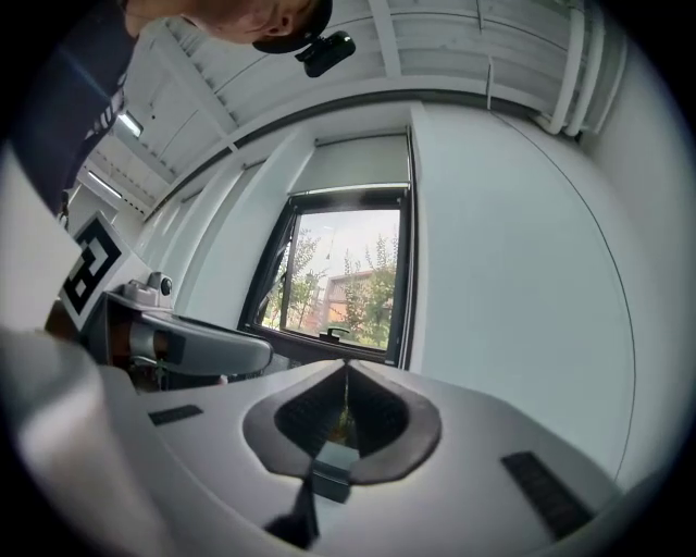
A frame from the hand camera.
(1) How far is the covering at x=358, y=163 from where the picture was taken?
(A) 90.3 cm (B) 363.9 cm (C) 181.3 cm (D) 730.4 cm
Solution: A
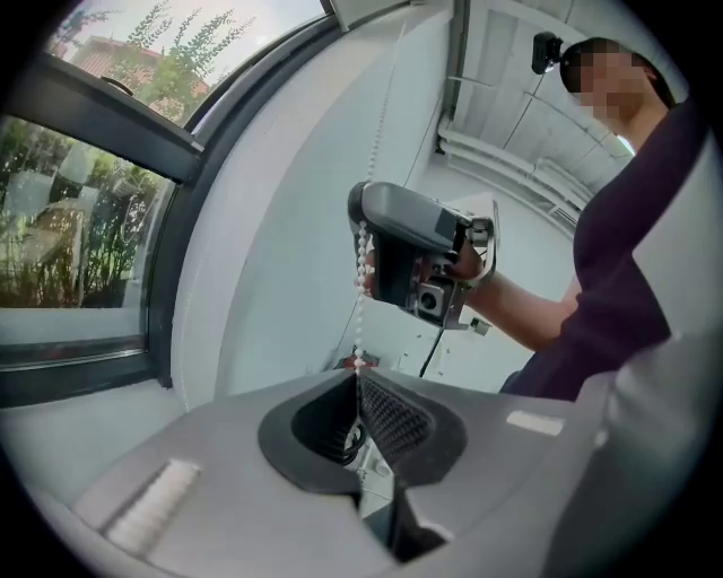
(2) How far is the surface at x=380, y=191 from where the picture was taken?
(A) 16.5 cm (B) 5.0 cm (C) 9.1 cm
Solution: C
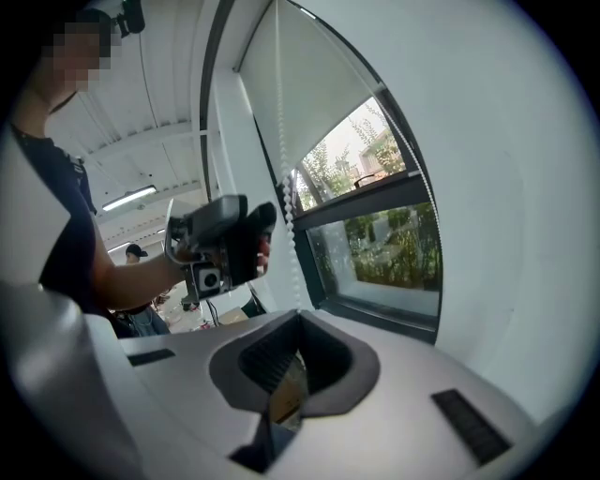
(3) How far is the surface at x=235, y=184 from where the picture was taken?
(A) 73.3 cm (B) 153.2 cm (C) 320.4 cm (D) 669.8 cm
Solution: A
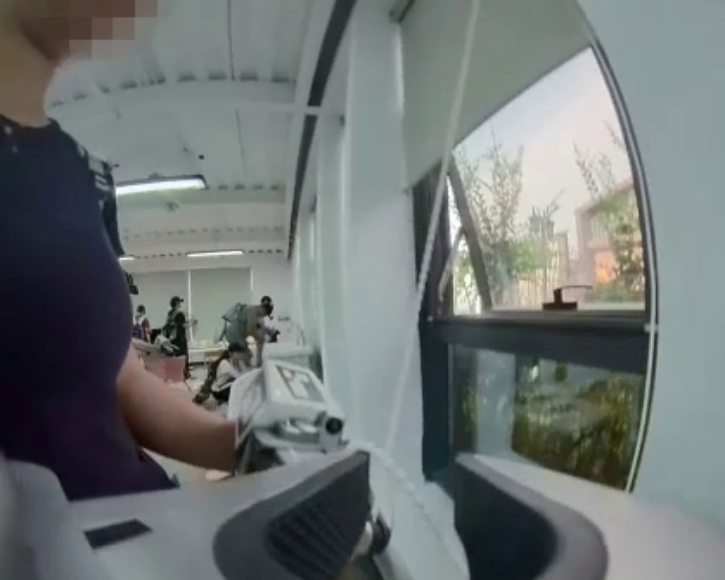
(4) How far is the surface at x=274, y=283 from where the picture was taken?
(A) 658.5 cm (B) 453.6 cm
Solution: B
